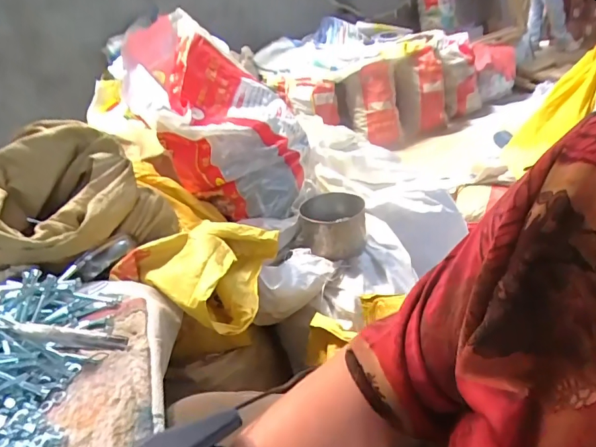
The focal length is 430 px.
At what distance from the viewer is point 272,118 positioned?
96.5 cm

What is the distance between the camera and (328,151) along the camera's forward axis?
124.2 cm

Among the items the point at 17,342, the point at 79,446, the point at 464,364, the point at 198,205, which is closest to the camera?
the point at 464,364

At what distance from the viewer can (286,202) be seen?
0.97 m

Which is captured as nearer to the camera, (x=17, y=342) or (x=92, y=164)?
(x=17, y=342)

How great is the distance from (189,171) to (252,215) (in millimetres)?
167

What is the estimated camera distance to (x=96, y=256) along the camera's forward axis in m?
0.68

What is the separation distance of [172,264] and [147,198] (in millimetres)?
206

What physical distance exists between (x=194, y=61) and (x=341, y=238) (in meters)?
0.48

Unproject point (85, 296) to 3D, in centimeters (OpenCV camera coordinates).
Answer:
(-27.8, 9.6, 56.9)

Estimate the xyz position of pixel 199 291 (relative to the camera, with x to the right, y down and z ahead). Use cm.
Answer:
(-13.5, 9.4, 59.0)

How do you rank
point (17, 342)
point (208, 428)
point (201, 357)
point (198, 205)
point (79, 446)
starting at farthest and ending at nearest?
point (198, 205)
point (201, 357)
point (17, 342)
point (79, 446)
point (208, 428)

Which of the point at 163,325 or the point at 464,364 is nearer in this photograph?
the point at 464,364

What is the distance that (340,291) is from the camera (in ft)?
2.67

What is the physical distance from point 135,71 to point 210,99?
159mm

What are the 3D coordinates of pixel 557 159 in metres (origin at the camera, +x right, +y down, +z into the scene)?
(0.132, -0.033, 0.215)

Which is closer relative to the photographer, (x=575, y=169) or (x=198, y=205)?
(x=575, y=169)

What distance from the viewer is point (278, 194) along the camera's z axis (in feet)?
3.13

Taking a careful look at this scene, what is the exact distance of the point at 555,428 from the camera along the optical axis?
0.20 metres

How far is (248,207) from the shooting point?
95.9cm

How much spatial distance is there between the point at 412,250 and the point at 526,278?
101.3 centimetres

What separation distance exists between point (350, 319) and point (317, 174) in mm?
494

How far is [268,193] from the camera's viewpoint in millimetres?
946
